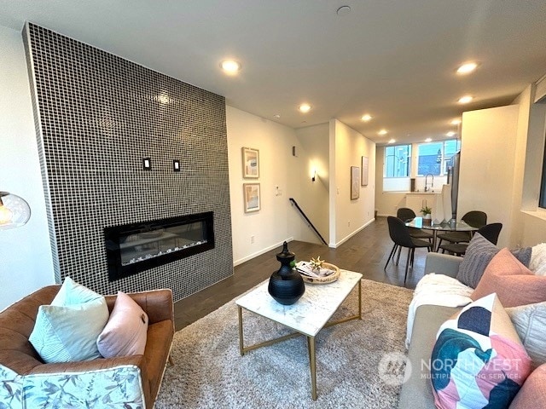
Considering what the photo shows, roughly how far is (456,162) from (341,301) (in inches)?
166

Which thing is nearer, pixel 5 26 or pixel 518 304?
pixel 518 304

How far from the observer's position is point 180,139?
102 inches

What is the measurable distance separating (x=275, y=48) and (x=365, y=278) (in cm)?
286

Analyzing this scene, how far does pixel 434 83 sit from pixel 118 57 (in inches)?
136

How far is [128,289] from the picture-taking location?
220 cm

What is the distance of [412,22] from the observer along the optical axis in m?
1.66

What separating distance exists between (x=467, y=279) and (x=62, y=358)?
2.59 meters

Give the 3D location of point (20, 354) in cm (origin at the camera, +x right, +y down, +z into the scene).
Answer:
(-105, 62, 94)

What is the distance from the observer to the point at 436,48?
78.0 inches

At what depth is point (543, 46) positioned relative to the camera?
78.2 inches

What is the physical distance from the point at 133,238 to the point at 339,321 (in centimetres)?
214

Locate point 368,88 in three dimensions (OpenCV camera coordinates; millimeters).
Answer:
(1199, -1468, 2836)

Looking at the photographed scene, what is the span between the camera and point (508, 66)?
7.73 ft

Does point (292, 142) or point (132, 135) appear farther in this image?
point (292, 142)

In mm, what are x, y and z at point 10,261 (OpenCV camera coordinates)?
(-2008, 434, 1722)

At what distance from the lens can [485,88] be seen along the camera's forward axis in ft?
9.55

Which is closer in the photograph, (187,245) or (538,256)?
(538,256)

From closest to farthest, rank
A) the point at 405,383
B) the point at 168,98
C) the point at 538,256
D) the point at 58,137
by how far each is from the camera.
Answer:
the point at 405,383 < the point at 538,256 < the point at 58,137 < the point at 168,98

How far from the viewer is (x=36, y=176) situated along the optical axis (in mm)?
1821

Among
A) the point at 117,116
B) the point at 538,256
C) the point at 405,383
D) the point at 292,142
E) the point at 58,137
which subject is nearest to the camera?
the point at 405,383

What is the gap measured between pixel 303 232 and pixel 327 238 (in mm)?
568

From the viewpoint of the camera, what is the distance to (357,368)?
61.2 inches
